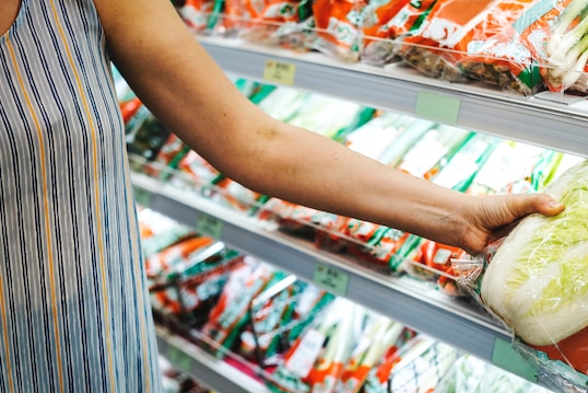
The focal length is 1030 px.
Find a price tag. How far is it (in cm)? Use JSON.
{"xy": [437, 107], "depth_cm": 154.0}
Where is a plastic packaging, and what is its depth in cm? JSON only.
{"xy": [578, 267], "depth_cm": 134.1}
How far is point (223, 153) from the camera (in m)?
1.488
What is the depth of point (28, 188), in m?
1.376
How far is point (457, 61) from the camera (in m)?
1.537
